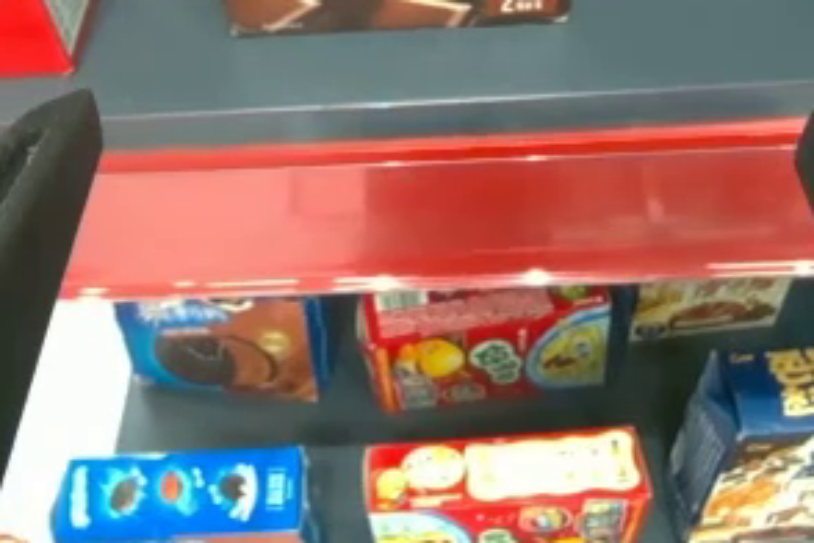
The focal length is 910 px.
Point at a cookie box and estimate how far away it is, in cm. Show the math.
Position in the image: (184, 519)
Opposite edges: (53, 529), (307, 515)
Size in pixels = sqrt((307 - 53)^2 + (529 - 515)^2) = 254 px
True size ≈ 13.6 cm
Distance from the camera = focal length * true size / size in pixels = 910 * 13.6 / 254 = 48.7 cm
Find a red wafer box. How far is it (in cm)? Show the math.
Position in the image: (477, 502)
Opposite edges: (370, 511), (651, 490)
Size in pixels = sqrt((651 - 370)^2 + (511 - 490)^2) = 282 px
True size ≈ 15.0 cm
Distance from the camera = focal length * true size / size in pixels = 910 * 15.0 / 282 = 48.4 cm
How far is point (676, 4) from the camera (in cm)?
23.3
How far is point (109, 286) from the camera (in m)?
0.234
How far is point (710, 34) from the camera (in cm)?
22.5
